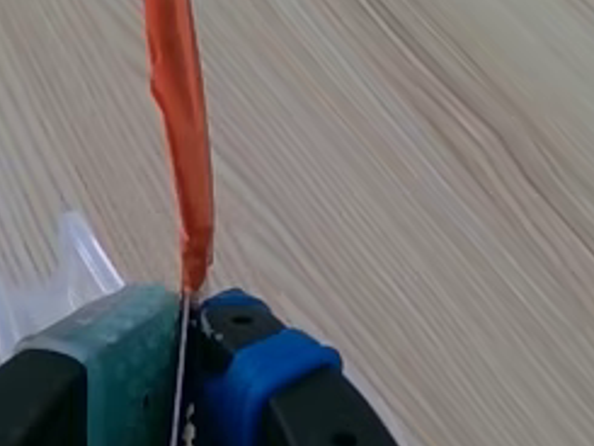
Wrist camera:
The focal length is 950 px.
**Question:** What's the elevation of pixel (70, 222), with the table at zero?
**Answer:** About 0.0 inches.

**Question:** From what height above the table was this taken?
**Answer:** About 9.8 inches.

